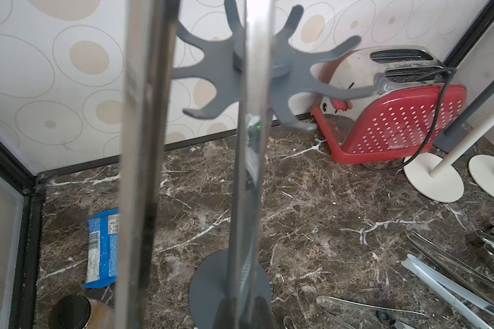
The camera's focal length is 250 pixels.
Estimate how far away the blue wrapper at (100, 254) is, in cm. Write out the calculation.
Real span ≈ 12.9 cm
Endpoints: (99, 288), (103, 211)
Apparent span = sqrt((103 - 99)^2 + (288 - 211)^2) = 77 px
Distance = focal length * real span / apparent span = 250 * 12.9 / 77 = 41.9 cm
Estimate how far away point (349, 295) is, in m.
0.44
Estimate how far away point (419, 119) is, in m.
0.52
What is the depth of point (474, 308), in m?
0.45
